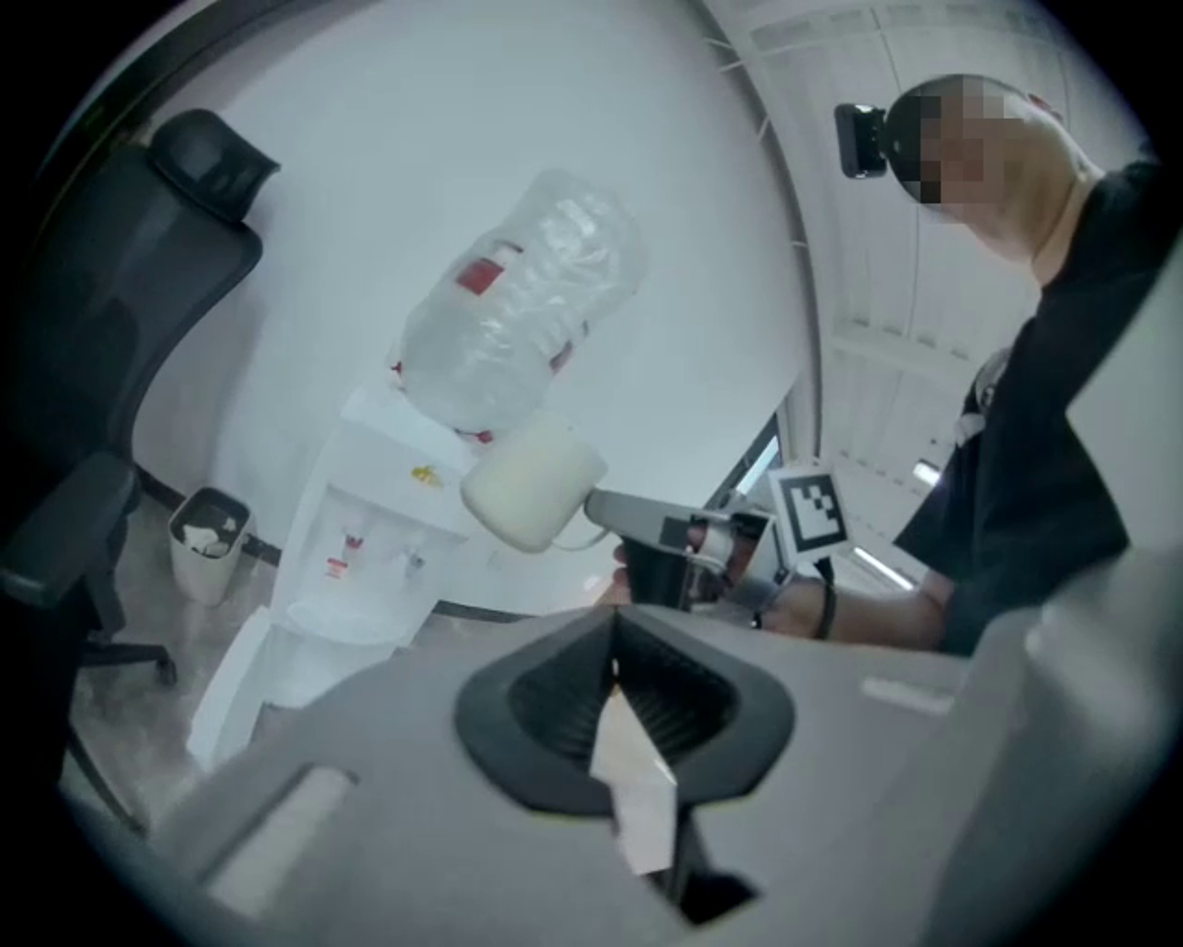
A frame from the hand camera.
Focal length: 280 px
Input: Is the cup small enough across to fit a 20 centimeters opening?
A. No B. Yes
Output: B
